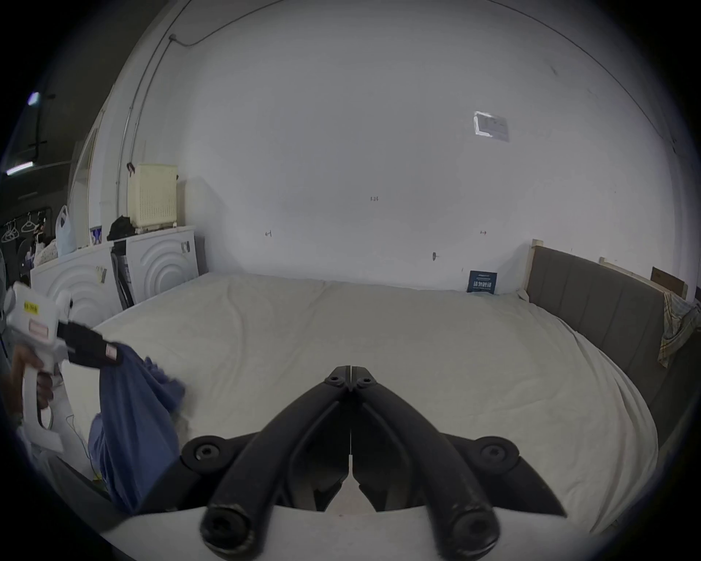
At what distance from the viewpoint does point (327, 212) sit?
43.39 inches

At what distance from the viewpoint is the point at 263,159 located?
1081 mm

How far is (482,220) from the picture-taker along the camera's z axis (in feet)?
3.110

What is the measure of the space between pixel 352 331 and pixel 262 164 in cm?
113.9

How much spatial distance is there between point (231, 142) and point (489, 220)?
1.712 metres

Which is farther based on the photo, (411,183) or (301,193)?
(301,193)

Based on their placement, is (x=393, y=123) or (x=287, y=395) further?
(x=393, y=123)

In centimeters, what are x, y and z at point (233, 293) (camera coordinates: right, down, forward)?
(-55.4, 5.9, 88.4)

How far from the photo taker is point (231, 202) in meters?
1.202

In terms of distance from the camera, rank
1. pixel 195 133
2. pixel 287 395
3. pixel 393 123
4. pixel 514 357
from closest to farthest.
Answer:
pixel 287 395 → pixel 514 357 → pixel 393 123 → pixel 195 133

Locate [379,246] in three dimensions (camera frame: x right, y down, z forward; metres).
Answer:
(0.159, -0.184, 1.100)

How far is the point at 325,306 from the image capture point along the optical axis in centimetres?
80.6

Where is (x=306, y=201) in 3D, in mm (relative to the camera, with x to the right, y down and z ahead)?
(-247, -453, 1107)

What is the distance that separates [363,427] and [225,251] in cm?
155.6

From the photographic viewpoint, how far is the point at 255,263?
128.5 centimetres

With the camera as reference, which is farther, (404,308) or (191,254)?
(191,254)

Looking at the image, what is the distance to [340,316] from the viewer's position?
732mm

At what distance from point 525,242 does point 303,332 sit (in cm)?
125.9

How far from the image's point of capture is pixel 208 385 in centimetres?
36.2

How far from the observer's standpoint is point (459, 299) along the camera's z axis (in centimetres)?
91.0

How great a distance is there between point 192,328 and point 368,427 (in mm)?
733

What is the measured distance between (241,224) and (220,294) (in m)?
0.585

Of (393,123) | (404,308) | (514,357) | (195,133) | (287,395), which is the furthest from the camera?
(195,133)
